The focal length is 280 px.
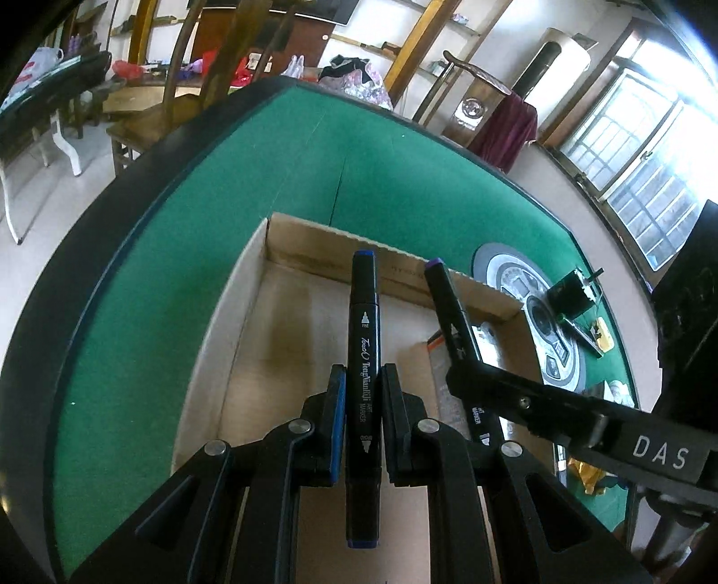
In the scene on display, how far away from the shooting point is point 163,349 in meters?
0.114

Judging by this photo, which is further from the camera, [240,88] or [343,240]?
[240,88]

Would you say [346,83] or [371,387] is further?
[346,83]

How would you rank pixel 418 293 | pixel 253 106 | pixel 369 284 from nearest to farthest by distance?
pixel 369 284, pixel 418 293, pixel 253 106

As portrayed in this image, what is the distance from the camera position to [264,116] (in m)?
0.269

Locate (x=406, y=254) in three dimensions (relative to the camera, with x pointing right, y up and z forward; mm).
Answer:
(28, 30, 162)

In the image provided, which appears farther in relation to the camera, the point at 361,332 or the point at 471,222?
the point at 471,222

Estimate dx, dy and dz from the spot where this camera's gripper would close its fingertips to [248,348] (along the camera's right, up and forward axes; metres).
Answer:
(-0.056, 0.013, 0.000)

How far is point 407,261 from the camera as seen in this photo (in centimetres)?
16.5

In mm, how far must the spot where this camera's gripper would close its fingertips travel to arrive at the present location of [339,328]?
36

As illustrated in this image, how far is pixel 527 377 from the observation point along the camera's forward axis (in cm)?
16.9

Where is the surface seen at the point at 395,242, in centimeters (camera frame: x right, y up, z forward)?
(3.0, 5.2, 22.6)

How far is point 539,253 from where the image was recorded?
0.374 metres

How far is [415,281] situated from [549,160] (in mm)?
1933

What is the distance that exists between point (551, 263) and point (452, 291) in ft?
1.227

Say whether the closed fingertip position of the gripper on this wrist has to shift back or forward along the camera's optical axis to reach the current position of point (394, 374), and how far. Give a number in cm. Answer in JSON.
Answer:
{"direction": "back", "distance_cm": 2.7}

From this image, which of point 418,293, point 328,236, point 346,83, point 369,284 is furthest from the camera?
point 346,83

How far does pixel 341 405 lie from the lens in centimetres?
8.8

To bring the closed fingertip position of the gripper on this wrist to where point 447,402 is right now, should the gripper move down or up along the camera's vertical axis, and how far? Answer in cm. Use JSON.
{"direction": "down", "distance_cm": 2.2}

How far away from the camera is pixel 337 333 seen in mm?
155

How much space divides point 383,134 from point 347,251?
298 mm

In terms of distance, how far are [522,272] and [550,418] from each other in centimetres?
26.6

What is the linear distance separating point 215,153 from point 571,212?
172.5 centimetres

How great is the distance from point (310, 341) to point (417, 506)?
0.108m

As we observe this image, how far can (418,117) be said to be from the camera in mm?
972

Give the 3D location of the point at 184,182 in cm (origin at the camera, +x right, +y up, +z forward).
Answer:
(-14.1, 9.8, 17.2)

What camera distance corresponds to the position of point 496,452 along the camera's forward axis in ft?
0.209
